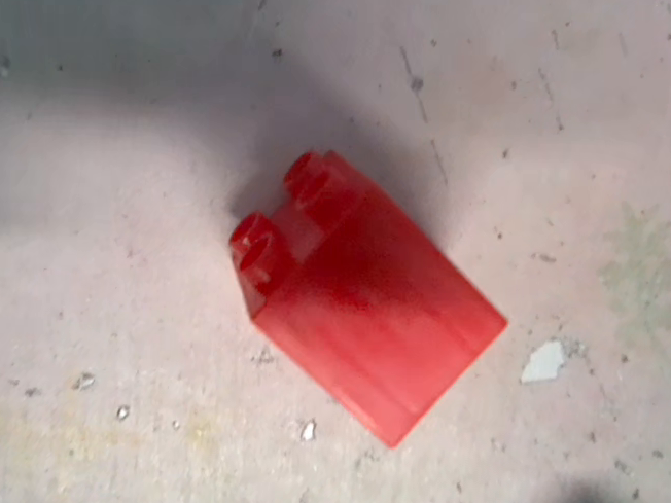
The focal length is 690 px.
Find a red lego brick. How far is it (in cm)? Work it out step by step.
Location: (358, 297)
Edge pixels: (271, 214), (452, 382)
Apparent span = √((452 - 271)² + (382 - 214)²) = 247 px
True span ≈ 4.5 cm
Depth = focal length × true span / apparent span = 690 × 4.5 / 247 = 12.6 cm
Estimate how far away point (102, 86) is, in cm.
13.7
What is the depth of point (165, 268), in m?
0.146
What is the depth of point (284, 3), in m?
0.139
